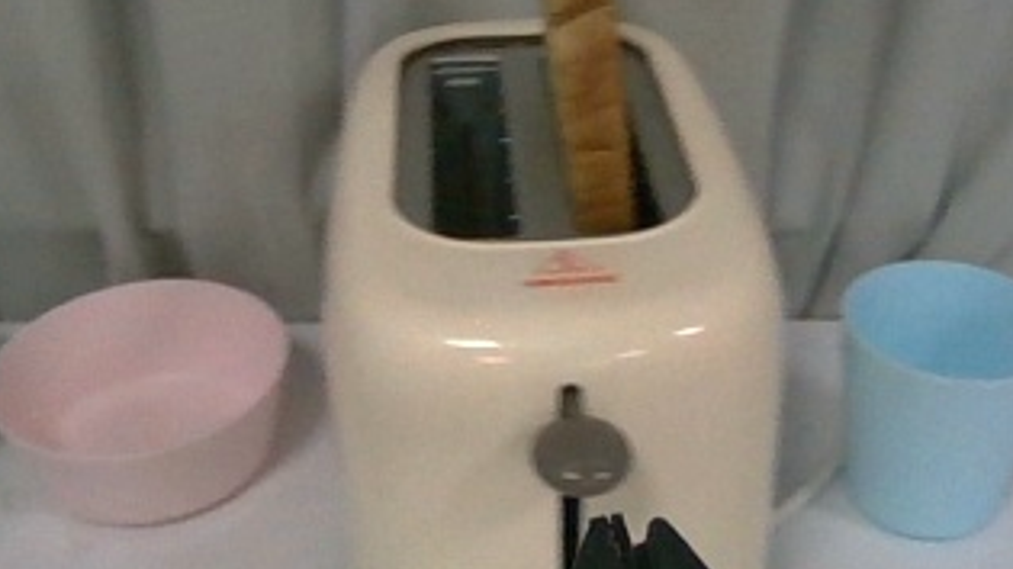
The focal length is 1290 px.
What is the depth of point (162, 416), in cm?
54.7
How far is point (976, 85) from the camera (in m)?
0.51
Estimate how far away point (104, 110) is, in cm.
51.9
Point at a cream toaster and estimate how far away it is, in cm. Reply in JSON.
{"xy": [541, 377], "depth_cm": 32.2}
